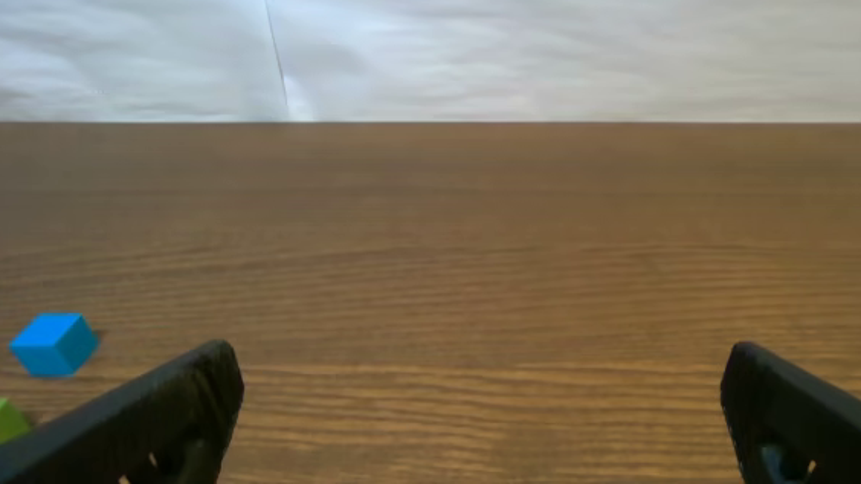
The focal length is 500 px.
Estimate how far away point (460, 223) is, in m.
0.446
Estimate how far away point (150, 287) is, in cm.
37.4
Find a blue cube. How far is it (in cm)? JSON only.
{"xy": [54, 345], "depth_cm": 29.3}
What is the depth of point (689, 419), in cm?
28.0
